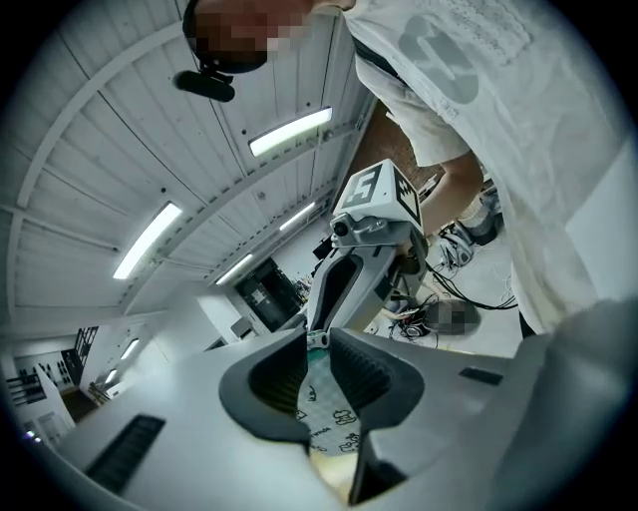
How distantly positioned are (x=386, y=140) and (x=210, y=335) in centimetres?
551.9

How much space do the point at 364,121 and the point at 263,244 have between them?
4086mm

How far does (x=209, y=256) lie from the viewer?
10.122 feet

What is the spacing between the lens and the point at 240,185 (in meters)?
2.074

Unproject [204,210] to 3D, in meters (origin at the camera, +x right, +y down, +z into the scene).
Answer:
(-1.721, -0.708, 1.934)

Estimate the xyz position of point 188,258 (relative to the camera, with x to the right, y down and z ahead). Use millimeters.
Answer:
(-2589, 53, 2492)

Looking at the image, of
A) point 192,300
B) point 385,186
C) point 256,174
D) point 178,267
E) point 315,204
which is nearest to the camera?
point 385,186

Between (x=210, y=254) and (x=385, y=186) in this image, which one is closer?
(x=385, y=186)

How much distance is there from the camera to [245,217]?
3002 millimetres

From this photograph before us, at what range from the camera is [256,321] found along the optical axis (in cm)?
478.8

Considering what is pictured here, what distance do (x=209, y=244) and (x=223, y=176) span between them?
1.575 meters

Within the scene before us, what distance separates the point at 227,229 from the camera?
283.8 centimetres

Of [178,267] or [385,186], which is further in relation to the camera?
[178,267]

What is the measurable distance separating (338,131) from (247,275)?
191.87 inches

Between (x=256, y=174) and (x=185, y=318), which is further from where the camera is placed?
(x=185, y=318)

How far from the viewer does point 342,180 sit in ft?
13.560

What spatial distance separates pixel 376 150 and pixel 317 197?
7.164 feet

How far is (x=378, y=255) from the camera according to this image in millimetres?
136

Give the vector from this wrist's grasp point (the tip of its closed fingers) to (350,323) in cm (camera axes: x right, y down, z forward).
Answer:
(1.8, 0.1, 0.4)

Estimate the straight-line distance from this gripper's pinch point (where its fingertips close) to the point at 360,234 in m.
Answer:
0.099

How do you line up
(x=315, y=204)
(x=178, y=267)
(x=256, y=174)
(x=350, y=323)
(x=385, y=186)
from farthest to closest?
1. (x=315, y=204)
2. (x=178, y=267)
3. (x=256, y=174)
4. (x=385, y=186)
5. (x=350, y=323)

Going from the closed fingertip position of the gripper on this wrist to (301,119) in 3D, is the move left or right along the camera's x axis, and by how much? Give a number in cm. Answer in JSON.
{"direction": "left", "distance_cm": 19.7}

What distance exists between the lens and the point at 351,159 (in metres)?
3.313

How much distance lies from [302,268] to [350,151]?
3.693 m

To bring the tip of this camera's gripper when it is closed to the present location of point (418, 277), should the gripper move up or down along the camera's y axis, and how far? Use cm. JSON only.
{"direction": "up", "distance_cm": 2.7}

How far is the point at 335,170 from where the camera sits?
4.119 meters

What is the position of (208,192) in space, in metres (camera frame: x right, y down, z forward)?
(-1.553, -0.920, 1.783)
